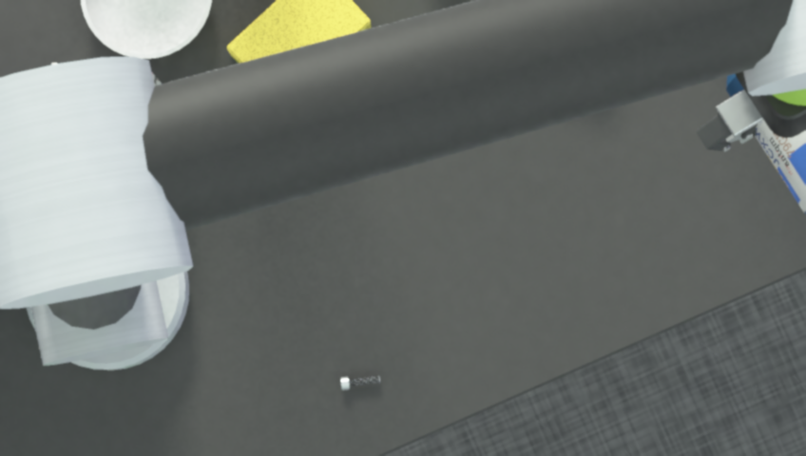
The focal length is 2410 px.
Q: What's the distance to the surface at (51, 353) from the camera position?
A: Maybe 1.60 m.
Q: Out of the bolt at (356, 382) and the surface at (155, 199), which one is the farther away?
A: The more distant is the bolt at (356, 382).
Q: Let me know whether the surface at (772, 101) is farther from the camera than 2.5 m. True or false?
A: False
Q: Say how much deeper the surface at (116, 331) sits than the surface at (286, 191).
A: Estimated 0.52 m.
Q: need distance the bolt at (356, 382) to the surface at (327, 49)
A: Best guess: 0.66 m.
